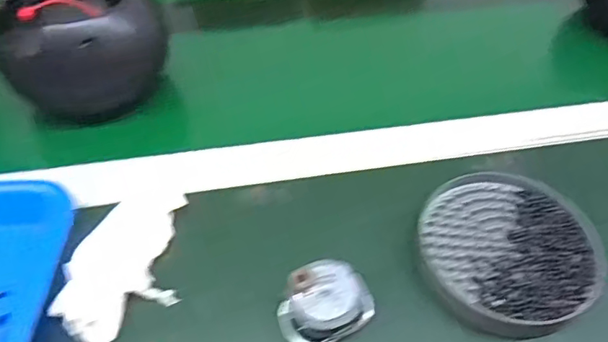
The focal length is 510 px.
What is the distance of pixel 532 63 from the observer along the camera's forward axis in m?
0.620

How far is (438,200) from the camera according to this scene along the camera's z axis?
36.1 centimetres

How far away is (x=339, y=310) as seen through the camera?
28.8cm

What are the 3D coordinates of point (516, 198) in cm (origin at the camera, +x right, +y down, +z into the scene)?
(15.2, 2.0, 35.9)

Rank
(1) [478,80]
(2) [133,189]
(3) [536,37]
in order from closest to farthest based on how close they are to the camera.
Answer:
(2) [133,189] < (3) [536,37] < (1) [478,80]

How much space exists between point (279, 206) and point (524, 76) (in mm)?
421

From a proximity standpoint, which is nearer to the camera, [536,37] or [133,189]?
[133,189]

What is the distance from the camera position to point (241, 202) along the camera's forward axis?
0.378 metres

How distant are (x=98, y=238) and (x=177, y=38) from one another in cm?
56.0

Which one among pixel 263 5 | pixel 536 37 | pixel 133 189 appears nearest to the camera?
pixel 133 189

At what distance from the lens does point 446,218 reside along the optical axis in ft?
1.146

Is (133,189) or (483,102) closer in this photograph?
(133,189)

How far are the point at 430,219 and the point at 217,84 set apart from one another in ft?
2.012

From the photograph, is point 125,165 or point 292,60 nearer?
point 125,165

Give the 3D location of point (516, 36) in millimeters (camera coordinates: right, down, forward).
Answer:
(270, -170, 636)

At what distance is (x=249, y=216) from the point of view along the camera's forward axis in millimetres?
379

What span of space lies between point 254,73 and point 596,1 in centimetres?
54.9

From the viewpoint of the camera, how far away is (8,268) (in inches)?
12.68

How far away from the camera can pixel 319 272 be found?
300 millimetres

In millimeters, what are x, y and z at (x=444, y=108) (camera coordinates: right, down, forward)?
(223, -99, 800)

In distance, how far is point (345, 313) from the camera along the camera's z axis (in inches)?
11.26

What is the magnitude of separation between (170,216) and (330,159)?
0.126 metres

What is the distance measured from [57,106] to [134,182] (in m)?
0.129
